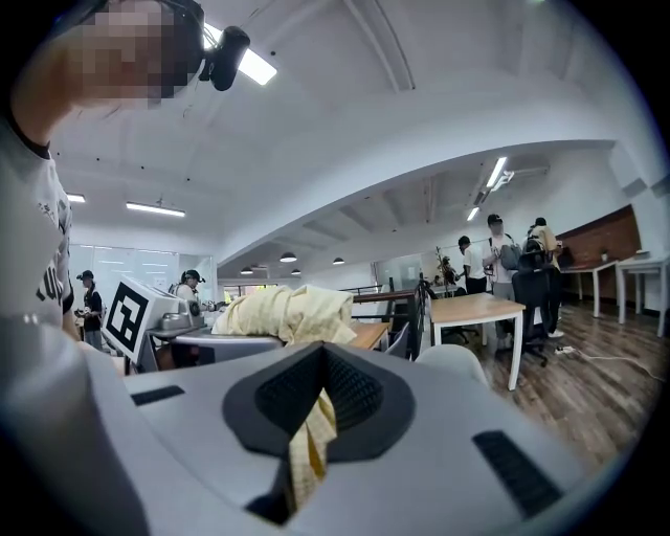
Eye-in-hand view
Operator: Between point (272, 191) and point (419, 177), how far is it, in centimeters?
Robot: Looks like 223.7 centimeters.
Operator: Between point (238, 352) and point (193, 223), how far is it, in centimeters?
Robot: Looks like 480.7 centimeters.
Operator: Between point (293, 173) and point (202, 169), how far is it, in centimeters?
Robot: Looks like 186.7 centimeters.
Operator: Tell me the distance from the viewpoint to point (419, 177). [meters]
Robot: Its depth is about 1.348 meters.
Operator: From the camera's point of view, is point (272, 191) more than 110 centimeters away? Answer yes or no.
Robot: Yes.
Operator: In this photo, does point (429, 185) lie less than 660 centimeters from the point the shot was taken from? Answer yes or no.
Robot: Yes.
